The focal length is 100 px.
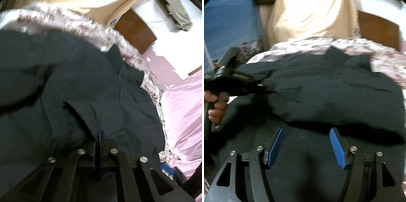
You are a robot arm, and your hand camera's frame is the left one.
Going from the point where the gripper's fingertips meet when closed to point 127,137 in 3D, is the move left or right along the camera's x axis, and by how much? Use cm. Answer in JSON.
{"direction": "right", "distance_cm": 6.0}

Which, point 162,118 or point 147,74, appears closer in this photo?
point 162,118

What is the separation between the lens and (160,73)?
1089 millimetres

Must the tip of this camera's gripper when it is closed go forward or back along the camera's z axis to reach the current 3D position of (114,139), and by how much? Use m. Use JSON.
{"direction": "forward", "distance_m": 0.030}

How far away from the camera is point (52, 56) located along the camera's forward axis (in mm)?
143

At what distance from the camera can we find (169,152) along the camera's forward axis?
45.5 centimetres

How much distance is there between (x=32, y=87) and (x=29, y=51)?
2.62 inches

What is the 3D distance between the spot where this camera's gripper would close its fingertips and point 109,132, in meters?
0.03

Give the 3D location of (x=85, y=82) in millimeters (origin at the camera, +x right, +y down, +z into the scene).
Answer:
(-30, -37, 187)

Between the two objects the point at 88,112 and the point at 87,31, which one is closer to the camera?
the point at 88,112

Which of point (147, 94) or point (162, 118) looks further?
point (162, 118)

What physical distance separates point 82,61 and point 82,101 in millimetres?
103

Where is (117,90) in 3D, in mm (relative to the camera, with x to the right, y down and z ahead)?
(47, -30, 269)

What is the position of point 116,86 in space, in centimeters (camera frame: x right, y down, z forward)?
(4.5, -4.1, 27.3)

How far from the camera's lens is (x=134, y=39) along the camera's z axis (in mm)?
1209

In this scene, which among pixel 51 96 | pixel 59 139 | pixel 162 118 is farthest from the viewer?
pixel 162 118

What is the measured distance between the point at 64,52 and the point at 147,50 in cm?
170.8

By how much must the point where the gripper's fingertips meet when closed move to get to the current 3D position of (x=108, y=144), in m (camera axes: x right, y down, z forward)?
(0.014, -0.001, -0.037)

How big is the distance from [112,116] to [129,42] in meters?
1.48

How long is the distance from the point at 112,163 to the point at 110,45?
0.55 m

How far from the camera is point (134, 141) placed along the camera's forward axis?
0.18 m

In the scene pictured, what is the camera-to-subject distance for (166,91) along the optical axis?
745mm

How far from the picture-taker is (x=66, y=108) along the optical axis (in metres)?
0.13

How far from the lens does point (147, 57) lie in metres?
1.36

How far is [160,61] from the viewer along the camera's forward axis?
3.726 ft

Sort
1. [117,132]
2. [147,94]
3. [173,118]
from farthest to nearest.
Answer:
[173,118] → [147,94] → [117,132]
